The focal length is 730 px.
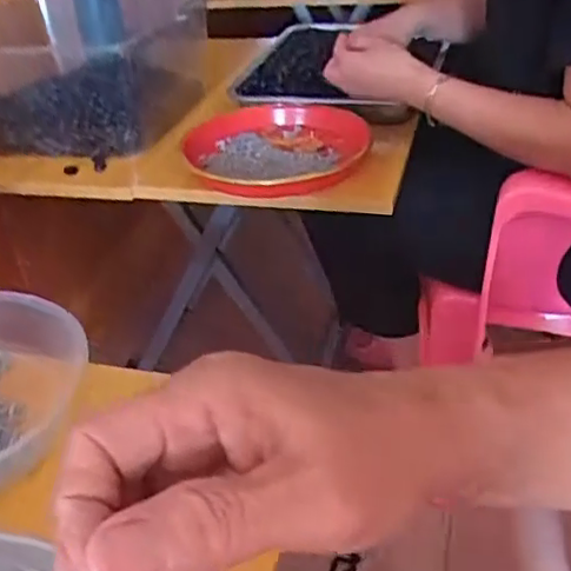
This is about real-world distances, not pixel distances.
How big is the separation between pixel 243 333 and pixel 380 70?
487 mm

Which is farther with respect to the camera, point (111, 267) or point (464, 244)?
point (111, 267)

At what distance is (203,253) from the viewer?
3.856ft

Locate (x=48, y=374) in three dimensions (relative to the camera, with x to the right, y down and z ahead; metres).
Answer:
(-0.181, 0.069, 0.547)

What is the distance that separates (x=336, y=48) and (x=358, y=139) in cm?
11.3

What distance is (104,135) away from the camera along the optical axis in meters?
0.940

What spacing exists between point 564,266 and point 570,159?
0.143 meters

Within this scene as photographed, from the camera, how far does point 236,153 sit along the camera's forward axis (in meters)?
0.872

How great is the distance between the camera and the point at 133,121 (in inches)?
37.66

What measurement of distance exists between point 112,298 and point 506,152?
0.630 metres

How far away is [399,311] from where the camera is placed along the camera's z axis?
1018mm

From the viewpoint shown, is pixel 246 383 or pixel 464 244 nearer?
pixel 246 383

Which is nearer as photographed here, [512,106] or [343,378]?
[343,378]

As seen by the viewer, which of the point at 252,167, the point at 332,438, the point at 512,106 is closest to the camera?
the point at 332,438

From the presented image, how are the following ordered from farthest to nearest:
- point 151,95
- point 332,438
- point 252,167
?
point 151,95 → point 252,167 → point 332,438

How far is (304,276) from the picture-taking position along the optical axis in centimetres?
122.0

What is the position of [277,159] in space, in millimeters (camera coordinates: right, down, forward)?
(-10, -150, 872)

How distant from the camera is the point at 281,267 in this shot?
3.941 feet

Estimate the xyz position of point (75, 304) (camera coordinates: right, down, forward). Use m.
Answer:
(-0.333, 0.030, 1.139)

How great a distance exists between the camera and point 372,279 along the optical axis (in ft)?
3.160

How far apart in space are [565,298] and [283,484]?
771 mm

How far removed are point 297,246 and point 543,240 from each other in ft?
1.452

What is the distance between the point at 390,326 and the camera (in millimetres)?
1046
